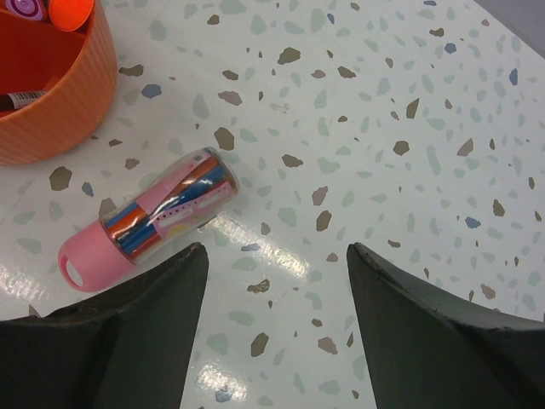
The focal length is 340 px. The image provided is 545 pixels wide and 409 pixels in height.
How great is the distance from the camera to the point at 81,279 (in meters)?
0.23

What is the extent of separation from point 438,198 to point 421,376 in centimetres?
29.9

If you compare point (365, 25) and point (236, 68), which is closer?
point (236, 68)

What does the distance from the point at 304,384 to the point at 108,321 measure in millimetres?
258

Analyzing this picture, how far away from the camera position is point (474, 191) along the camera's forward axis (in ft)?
1.15

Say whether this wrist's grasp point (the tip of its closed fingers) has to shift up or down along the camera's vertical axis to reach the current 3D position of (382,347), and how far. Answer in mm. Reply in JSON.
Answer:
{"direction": "down", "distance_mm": 23}

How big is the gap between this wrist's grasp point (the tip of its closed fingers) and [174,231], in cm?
11.4

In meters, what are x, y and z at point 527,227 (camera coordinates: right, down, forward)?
(0.273, 0.020, 0.365)

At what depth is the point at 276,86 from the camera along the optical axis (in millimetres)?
305

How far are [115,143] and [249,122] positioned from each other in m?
0.11

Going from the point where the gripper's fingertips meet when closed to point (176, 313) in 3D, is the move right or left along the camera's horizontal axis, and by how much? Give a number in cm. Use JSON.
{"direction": "left", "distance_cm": 3.1}

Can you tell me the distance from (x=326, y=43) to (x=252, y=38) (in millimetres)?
73

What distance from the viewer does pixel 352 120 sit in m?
0.32

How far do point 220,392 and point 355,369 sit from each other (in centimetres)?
12.0

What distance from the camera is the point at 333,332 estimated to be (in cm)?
29.5

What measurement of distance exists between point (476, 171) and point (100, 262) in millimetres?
363

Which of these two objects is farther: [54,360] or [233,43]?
[233,43]

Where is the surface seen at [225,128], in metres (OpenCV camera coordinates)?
(-0.047, -0.070, 0.289)

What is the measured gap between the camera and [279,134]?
301mm

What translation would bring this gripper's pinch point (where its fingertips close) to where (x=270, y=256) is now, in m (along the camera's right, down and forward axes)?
(-0.006, 0.022, 0.138)

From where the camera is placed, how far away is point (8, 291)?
9.28 inches

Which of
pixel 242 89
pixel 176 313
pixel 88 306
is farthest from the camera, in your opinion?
pixel 242 89

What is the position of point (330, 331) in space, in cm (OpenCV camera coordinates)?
(4.5, 10.8, 29.5)

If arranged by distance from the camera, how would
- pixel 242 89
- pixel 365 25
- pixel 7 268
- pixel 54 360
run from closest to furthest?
pixel 54 360 → pixel 7 268 → pixel 242 89 → pixel 365 25

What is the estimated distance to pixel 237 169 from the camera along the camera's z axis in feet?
0.94

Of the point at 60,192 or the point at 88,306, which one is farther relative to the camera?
the point at 60,192

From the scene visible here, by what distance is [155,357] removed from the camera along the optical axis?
8.9cm
